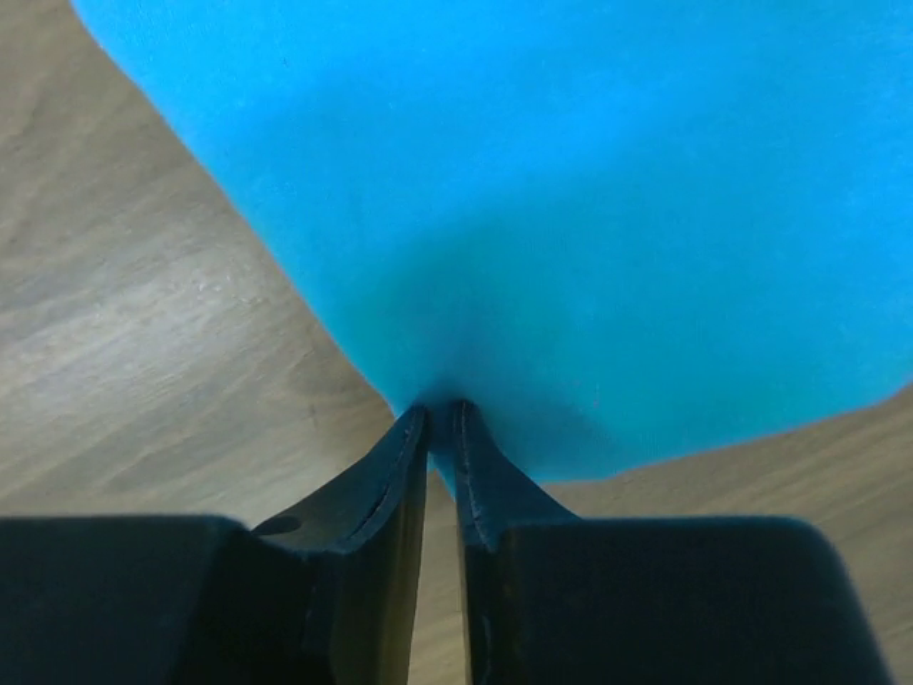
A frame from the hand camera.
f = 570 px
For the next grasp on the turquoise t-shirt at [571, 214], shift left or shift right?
Right
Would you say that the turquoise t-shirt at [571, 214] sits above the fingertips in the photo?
Yes
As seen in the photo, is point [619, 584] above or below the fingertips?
Below
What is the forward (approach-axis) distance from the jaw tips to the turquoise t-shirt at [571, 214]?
29 millimetres
